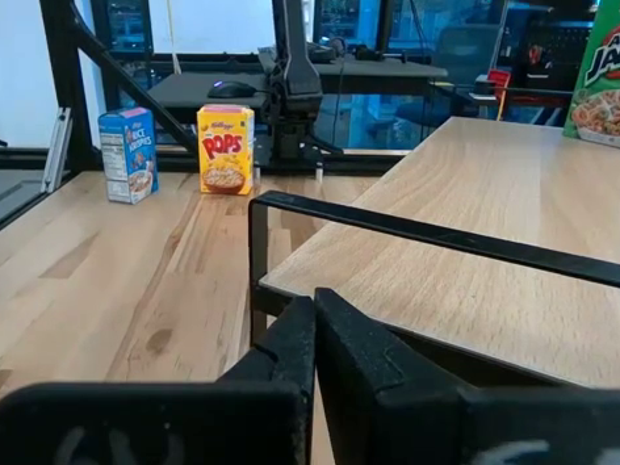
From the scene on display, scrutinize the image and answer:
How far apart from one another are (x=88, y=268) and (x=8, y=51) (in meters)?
2.754

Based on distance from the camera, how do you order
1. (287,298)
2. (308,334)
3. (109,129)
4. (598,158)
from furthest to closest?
(109,129), (598,158), (287,298), (308,334)

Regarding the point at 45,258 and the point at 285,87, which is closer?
the point at 45,258

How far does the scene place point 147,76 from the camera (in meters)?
3.317

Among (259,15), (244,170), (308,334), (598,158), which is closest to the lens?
(308,334)

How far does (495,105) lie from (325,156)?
6.189 ft

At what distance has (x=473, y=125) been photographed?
448 mm

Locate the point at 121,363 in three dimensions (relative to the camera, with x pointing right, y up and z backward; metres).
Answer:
(-0.144, -0.100, -0.313)

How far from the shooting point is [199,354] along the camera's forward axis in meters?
0.328

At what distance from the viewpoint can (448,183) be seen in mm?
273

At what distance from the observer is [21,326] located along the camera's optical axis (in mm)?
340

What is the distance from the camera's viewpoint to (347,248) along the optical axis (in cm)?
17.7

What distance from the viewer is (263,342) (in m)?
0.073

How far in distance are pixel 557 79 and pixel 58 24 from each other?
232.1 centimetres

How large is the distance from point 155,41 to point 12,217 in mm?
3097

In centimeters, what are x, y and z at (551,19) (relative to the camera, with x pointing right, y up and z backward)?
(115.6, 103.0, -213.3)

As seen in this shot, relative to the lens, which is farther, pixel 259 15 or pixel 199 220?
pixel 259 15

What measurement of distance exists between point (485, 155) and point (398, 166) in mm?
83

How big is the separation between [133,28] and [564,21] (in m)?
2.884

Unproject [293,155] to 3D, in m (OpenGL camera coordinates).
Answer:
(-0.030, 0.133, -0.742)

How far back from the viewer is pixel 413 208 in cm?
23.1

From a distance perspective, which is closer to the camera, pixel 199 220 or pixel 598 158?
pixel 598 158

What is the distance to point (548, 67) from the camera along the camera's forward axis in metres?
2.194
